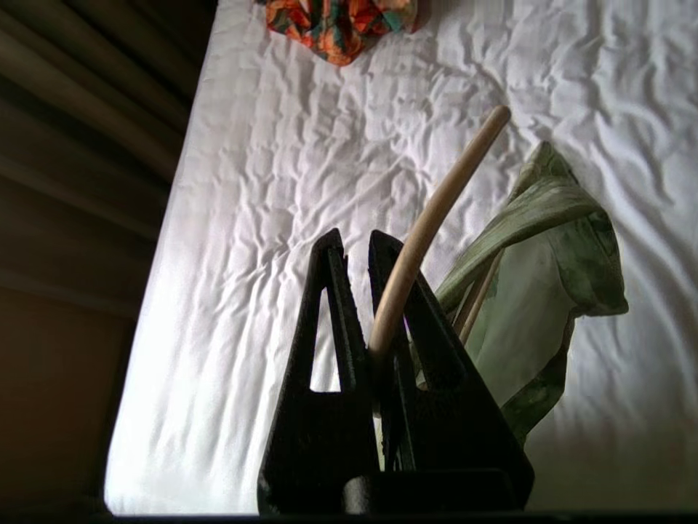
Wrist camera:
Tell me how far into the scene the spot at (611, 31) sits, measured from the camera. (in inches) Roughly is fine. About 27 inches from the camera.
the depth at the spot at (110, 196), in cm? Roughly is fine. Approximately 172 centimetres.
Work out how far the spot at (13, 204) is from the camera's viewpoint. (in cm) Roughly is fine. The spot at (13, 204) sits about 147 centimetres away.
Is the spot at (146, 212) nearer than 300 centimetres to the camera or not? Yes
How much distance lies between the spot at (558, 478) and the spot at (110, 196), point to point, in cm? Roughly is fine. Just about 171 centimetres.
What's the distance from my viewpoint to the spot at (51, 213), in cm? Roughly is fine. About 157 centimetres.
